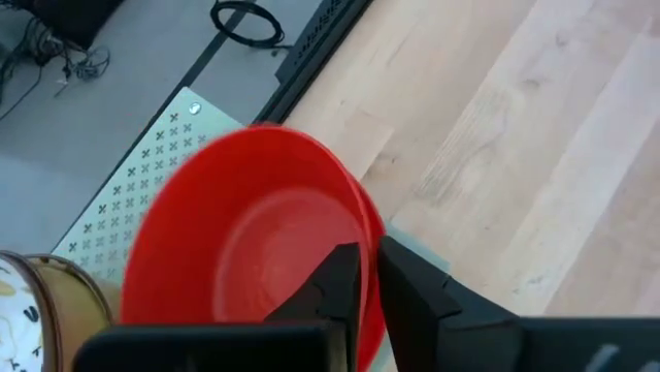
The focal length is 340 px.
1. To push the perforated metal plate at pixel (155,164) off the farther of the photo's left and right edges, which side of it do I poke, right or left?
left
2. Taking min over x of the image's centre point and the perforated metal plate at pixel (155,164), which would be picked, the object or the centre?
the object
